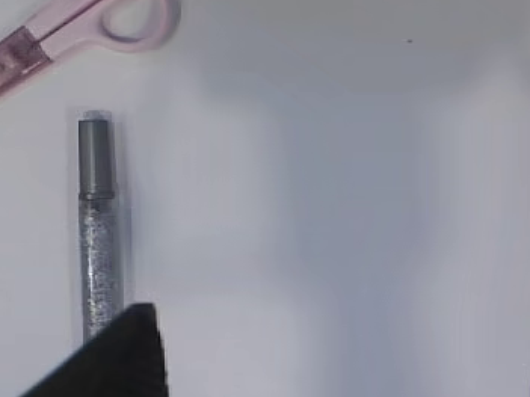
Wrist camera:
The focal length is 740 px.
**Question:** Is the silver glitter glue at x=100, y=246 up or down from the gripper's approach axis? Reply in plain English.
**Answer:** To aim directly at the silver glitter glue at x=100, y=246, the end effector must shift, in its own frame, down.

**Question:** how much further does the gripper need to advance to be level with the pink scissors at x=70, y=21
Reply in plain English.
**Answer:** Moving straight along its axis, the tool tip reaches the level of the pink scissors at x=70, y=21 after 20.5 cm.

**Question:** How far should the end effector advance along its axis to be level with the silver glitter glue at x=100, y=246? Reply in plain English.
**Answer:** The axial distance from the jaws to the silver glitter glue at x=100, y=246 is 16.5 cm.

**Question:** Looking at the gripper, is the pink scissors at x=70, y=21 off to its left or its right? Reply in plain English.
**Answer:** Measured against the claw, the pink scissors at x=70, y=21 lies left.

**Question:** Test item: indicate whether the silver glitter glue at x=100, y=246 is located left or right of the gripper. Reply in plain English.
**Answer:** Horizontally, the silver glitter glue at x=100, y=246 is offset from the gripper to the left.

